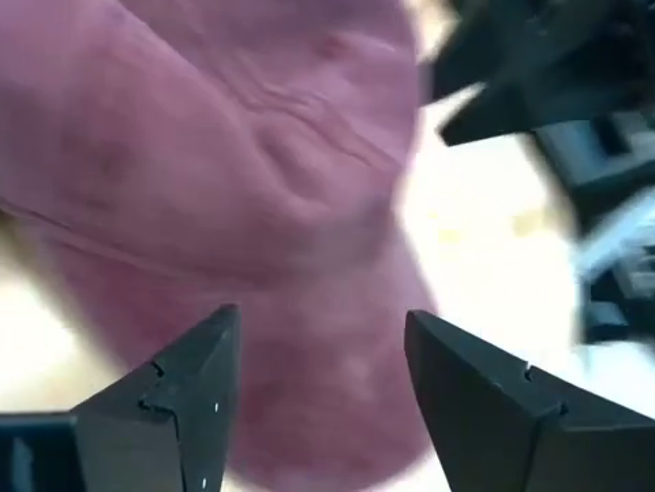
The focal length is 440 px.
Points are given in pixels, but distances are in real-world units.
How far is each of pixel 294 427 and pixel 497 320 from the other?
211mm

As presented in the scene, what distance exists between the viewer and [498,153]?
1.455 feet

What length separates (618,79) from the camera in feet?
0.562

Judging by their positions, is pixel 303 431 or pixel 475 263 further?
pixel 475 263

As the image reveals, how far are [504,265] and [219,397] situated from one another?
13.13 inches

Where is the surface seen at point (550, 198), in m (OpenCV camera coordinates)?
(0.258, -0.055, 0.536)

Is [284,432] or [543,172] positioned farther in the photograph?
[543,172]

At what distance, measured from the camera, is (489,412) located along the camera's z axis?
0.075m

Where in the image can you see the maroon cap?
[217,178]

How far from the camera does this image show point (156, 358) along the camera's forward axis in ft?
0.239

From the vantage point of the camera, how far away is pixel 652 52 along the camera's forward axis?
156 millimetres

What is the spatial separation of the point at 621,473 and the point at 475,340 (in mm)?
39

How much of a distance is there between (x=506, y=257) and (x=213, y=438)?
1.145ft

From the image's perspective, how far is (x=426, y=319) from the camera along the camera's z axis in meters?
0.103

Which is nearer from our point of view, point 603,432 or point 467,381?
point 603,432

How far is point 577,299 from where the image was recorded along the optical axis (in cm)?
49.4

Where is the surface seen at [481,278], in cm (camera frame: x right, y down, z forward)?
(11.0, 2.3, 33.0)

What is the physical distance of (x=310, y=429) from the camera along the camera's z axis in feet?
0.566
